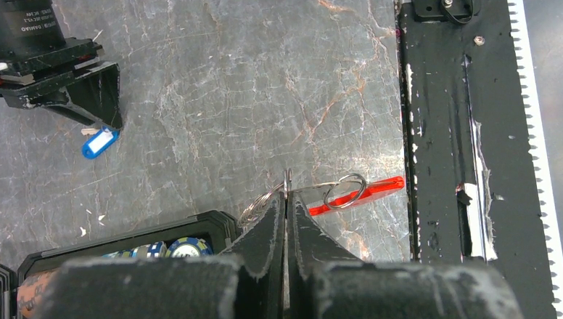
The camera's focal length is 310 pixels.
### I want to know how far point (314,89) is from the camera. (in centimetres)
approx. 35.0cm

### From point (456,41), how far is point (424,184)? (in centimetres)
approx. 16.2cm

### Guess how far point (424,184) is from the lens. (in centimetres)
approx. 31.0cm

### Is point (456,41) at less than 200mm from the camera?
no

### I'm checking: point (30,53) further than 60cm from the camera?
no

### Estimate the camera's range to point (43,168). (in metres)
approx. 0.377m

